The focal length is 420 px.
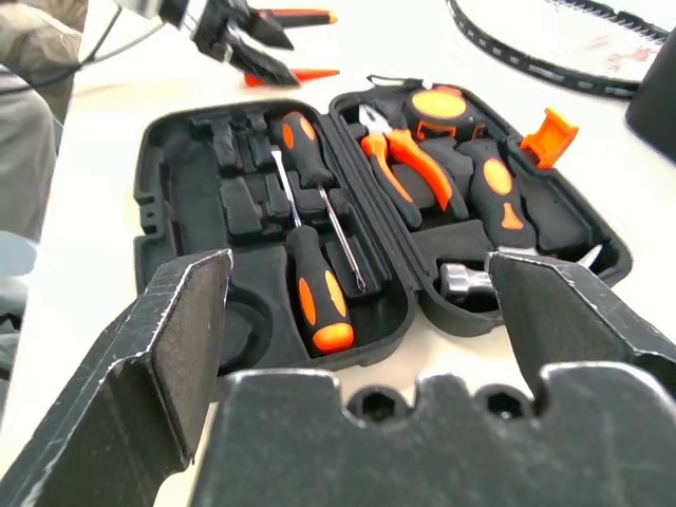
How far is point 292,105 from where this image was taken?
1.160ft

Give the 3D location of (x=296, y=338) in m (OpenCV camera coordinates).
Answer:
(-0.019, 0.046, 0.212)

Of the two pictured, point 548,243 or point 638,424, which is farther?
point 548,243

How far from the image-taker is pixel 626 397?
0.047m

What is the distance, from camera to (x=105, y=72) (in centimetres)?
43.3

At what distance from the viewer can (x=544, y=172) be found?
302mm

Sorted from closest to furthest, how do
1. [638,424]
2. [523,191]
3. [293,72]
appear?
[638,424] < [523,191] < [293,72]

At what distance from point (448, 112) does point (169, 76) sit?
0.946 ft

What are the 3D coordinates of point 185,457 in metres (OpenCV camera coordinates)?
(-0.025, 0.036, 0.070)

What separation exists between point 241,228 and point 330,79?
0.842ft

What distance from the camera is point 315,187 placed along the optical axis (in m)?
0.297

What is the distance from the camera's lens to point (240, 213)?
0.880 feet

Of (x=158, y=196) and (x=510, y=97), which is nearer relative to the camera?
(x=158, y=196)

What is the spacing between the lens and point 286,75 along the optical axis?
42.1 centimetres

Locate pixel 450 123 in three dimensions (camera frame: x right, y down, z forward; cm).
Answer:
(9.5, -10.1, 33.9)

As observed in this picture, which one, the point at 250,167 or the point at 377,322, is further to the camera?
the point at 250,167

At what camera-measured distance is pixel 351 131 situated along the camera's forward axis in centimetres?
33.6

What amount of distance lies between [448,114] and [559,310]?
0.992ft

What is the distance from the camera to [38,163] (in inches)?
29.56

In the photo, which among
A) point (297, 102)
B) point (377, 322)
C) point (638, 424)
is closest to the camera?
point (638, 424)

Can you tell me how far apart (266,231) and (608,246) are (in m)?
0.213

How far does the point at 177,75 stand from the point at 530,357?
1.487 ft

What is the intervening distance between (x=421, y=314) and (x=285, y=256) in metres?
0.088
